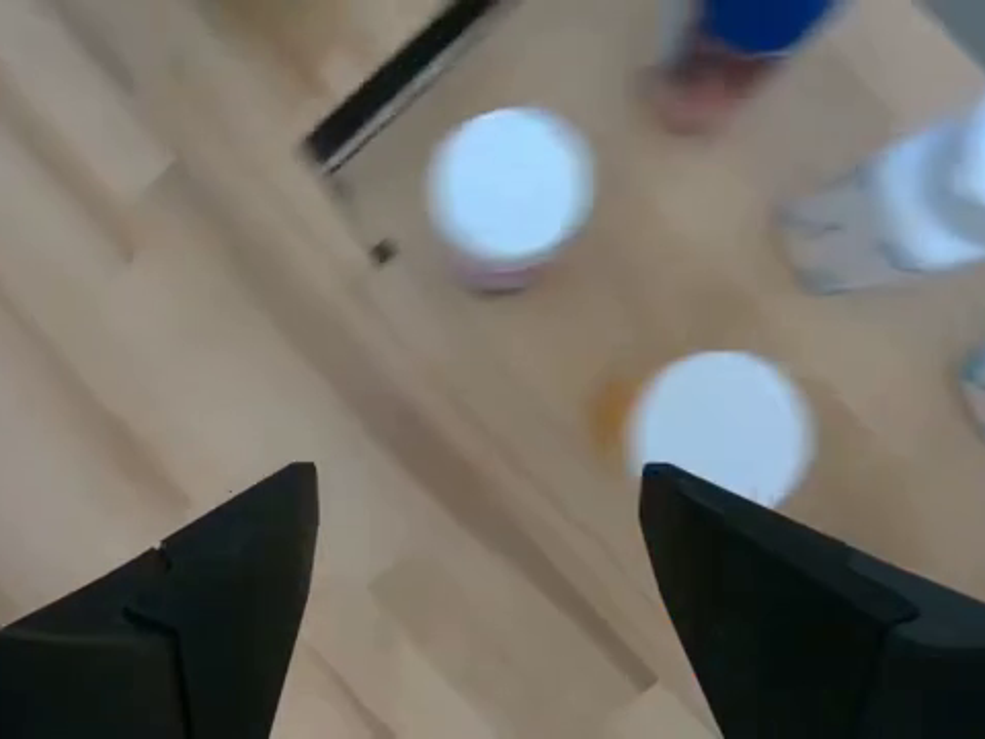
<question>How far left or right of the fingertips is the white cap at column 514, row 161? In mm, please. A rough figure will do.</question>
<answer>Should be 12 millimetres to the right.</answer>
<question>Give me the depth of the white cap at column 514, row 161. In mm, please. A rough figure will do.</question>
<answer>168 millimetres or so.</answer>
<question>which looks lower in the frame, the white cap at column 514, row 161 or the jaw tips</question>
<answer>The jaw tips are lower in the frame.</answer>
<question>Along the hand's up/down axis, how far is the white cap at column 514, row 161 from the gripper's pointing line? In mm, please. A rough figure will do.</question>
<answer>47 millimetres up relative to the gripper axis.</answer>
